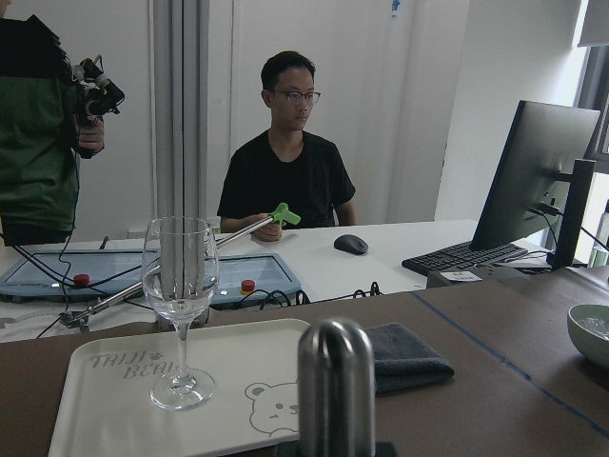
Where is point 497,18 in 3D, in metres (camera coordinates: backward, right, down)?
(-2.158, 0.940, -1.040)

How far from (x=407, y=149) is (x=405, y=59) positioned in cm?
50.1

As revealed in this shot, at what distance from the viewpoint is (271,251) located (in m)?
1.260

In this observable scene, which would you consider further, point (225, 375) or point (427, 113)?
point (427, 113)

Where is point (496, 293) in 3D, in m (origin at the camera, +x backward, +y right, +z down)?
(-0.827, 0.357, 0.117)

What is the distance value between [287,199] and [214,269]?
1253mm

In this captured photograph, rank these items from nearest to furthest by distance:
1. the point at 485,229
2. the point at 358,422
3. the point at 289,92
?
1. the point at 358,422
2. the point at 485,229
3. the point at 289,92

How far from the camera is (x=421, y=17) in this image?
2355 millimetres

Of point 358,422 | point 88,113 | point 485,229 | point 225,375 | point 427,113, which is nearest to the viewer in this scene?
point 358,422

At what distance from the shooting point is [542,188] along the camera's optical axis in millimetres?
1051

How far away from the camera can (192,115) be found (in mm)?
545

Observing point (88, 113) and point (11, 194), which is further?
point (11, 194)

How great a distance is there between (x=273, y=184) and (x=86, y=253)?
2.490 ft

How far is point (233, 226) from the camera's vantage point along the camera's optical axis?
154.8cm

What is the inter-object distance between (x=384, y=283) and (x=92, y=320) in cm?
65.6

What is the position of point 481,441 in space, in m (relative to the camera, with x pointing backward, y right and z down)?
(-0.458, 0.183, 0.218)

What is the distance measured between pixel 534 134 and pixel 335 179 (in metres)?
0.971

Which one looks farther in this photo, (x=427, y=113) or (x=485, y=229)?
(x=427, y=113)

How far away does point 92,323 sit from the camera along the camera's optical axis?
2.676 feet

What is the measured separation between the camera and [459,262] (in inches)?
48.72

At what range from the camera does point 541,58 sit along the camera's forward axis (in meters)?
2.336

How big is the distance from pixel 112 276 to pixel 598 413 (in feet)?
2.944

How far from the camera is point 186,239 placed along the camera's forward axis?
1.391ft
